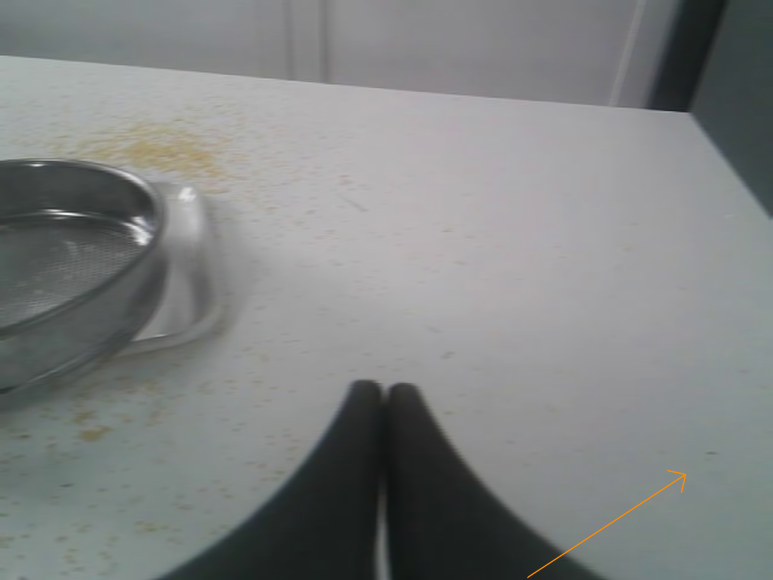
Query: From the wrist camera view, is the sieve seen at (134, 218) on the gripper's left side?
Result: Yes.
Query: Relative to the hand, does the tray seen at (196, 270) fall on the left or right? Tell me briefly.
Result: The tray seen at (196, 270) lies to the gripper's left.
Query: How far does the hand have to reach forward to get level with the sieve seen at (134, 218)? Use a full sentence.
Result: In the gripper's forward direction, the gap from the tips to the sieve seen at (134, 218) measures 0.293 m.
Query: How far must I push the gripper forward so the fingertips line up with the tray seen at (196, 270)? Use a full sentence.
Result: Counting only the direction the gripper points, the tray seen at (196, 270) is ahead of the jaw tips by 0.282 m.
